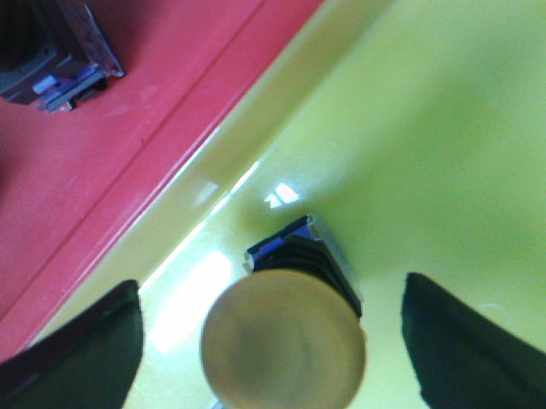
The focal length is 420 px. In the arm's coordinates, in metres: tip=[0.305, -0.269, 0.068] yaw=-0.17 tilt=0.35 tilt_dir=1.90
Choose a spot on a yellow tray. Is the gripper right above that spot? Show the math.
Yellow tray: pixel (395, 123)
Going straight down, the gripper lands at: (281, 309)
Gap right in the picture ≈ 0.036 m
Gap up in the picture ≈ 0.055 m
Picture right, in the arm's axes = (cos(yaw), sin(yaw)) = (cos(-0.17), sin(-0.17)) = (0.986, -0.169)
Picture up, in the arm's axes = (-sin(yaw), cos(yaw)) = (0.169, 0.986)
Move = gap right × picture right + gap up × picture up = 0.036 × (0.986, -0.169) + 0.055 × (0.169, 0.986) = (0.045, 0.048) m
Goal = tip + move = (0.305, -0.269) + (0.045, 0.048) = (0.350, -0.221) m
Length of the move = √(0.045² + 0.048²) = 0.066 m
Lined up (within 0.02 m)? 0.066 ≥ 0.02, so no
